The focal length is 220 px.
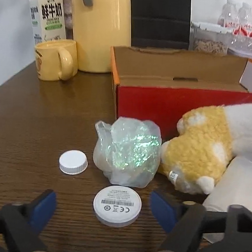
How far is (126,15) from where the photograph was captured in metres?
0.455

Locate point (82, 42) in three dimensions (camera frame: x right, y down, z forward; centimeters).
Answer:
(-9.3, -18.8, 45.8)

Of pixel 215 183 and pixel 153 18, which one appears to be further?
pixel 153 18

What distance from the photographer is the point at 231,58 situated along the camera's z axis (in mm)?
441

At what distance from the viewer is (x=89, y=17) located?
1.388 ft

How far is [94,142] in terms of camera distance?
0.260 metres

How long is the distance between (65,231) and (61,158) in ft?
0.274

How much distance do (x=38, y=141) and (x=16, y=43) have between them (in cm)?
61.7

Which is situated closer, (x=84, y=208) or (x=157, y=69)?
(x=84, y=208)

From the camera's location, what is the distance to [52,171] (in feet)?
0.704

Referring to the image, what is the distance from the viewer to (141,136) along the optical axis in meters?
0.182

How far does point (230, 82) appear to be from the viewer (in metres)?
0.472

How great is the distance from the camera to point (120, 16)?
1.450 feet

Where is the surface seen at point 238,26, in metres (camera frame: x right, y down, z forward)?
(0.372, -0.323, 0.588)

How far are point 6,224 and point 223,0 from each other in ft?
2.598

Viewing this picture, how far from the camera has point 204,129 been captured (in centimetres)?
18.7

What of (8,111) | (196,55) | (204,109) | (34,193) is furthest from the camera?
(196,55)

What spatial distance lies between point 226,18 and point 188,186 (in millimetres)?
651

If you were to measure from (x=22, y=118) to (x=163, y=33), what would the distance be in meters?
0.446

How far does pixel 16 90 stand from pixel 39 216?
0.383 metres

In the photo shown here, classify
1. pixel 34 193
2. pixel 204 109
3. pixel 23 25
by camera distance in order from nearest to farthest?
pixel 34 193 → pixel 204 109 → pixel 23 25

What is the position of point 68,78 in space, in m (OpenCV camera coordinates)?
(-0.114, -0.098, 0.421)

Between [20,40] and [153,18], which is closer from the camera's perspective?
[153,18]
